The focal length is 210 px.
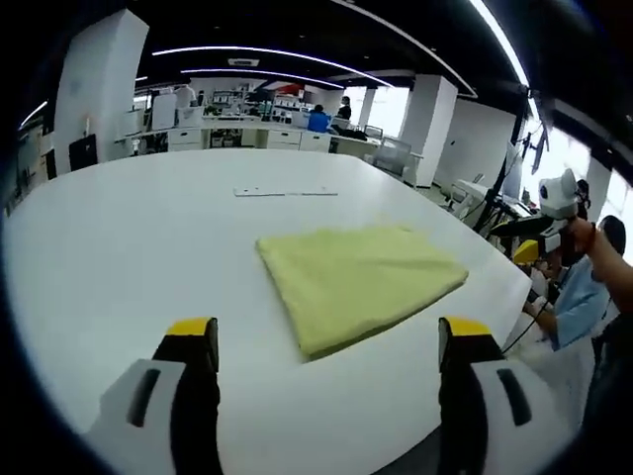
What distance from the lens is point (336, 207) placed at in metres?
0.53

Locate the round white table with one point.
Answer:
(129,257)

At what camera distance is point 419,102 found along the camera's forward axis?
3670 mm

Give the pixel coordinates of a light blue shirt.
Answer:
(574, 296)

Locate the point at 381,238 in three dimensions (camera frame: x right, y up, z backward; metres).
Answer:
(0.117, -0.014, -0.431)

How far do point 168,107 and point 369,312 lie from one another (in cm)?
249.5

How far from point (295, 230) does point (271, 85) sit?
741.2cm

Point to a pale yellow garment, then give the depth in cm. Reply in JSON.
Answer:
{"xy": [362, 282], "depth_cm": 30.8}

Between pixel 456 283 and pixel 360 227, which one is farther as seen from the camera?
pixel 360 227

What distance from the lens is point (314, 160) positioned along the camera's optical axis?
92.9 centimetres

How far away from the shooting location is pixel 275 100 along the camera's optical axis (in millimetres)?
5155

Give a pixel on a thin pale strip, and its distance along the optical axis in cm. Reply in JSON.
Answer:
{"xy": [286, 193], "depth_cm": 53.9}

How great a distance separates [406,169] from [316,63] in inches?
192.81

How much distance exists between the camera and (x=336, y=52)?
3668 mm

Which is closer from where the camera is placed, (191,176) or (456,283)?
(456,283)

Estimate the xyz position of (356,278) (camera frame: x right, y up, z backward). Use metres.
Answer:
(0.047, -0.071, -0.313)

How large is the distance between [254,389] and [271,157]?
0.87 metres

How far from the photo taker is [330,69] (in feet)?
17.08

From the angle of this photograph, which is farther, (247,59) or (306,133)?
(247,59)

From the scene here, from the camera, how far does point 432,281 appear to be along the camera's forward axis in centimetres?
33.7

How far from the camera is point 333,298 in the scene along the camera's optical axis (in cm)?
27.2
